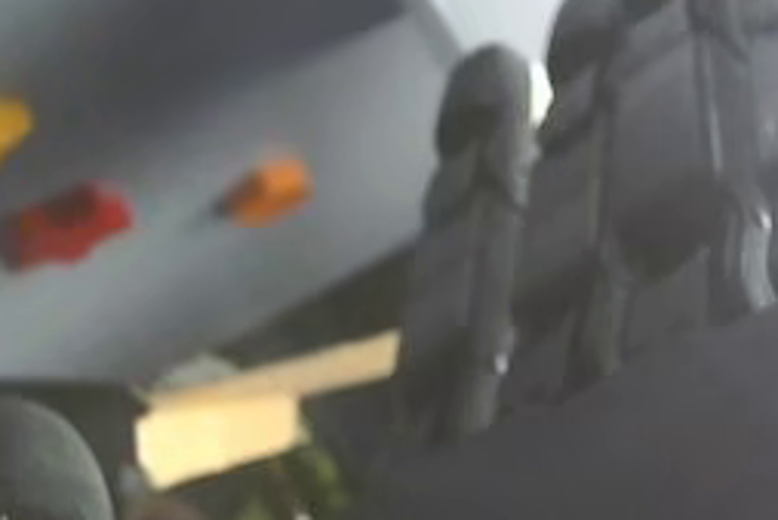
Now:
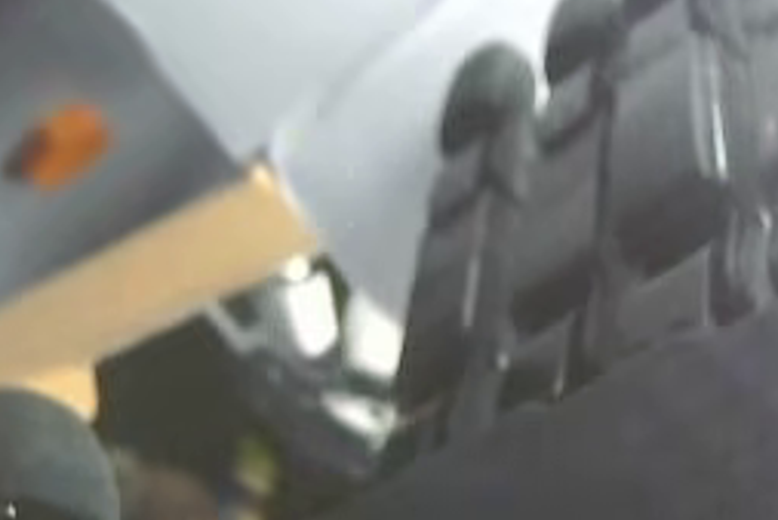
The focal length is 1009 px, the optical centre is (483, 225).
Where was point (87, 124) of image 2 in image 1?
[295, 178]
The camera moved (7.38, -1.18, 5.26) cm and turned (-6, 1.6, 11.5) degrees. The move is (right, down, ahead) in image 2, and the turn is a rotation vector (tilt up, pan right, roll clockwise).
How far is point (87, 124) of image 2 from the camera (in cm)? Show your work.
Match in image 1: (295, 178)
Lens distortion: small
Without the rotation = (295, 178) rotated by (6, -1.6, -11.5) degrees = (248, 113)
Parallax in x = 248 - 87 = 161 px
Pixels from centre = 248 - 483 = -235 px
Depth = (focal length · move right - pixels from centre · move ahead) / parallax = (1009 · 7.38 - (-235) · 5.26) / 161 = (7446.42 - (-1236.1)) / 161 = 8682.52 / 161 = 53.9 cm
